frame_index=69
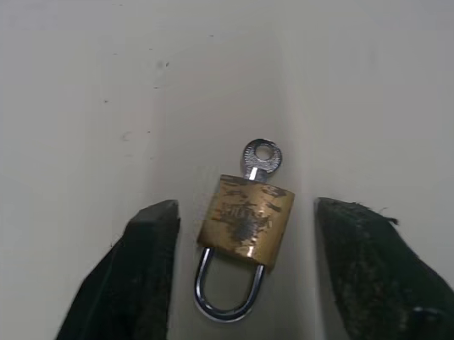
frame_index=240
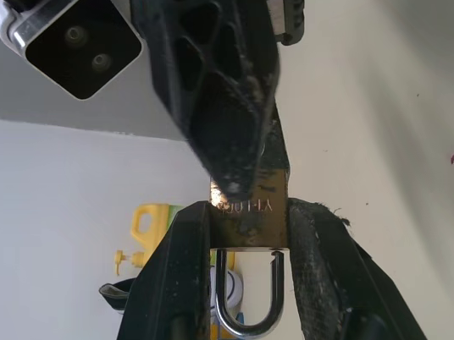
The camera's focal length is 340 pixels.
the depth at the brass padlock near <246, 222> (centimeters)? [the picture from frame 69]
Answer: Around 9.2 cm.
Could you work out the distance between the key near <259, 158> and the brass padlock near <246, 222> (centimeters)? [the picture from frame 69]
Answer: Around 2.5 cm.
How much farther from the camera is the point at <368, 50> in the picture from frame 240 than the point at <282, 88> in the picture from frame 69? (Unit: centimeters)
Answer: 13.7 cm.
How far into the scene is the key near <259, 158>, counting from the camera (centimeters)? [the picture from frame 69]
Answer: Around 10.8 cm.
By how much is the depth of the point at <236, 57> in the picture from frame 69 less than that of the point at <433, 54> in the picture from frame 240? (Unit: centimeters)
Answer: 6.3 cm.
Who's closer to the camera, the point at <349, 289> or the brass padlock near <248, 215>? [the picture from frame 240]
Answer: The point at <349, 289>.
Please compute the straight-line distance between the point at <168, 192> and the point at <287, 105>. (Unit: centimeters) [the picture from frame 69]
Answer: Around 5.2 cm.
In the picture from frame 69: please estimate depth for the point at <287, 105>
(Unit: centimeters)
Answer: Around 12.1 cm.
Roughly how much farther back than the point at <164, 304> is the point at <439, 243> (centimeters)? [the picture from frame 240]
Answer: Around 11.3 cm.
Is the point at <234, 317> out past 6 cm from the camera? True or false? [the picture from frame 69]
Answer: True.
